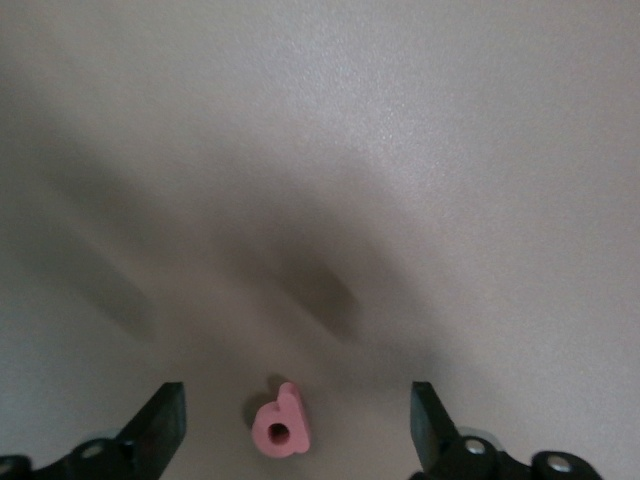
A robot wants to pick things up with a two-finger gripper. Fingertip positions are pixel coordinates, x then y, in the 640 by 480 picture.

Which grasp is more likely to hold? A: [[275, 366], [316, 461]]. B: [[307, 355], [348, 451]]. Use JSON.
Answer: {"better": "A", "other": "misses"}

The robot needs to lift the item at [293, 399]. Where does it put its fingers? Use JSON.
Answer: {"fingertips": [[231, 431], [328, 407]]}

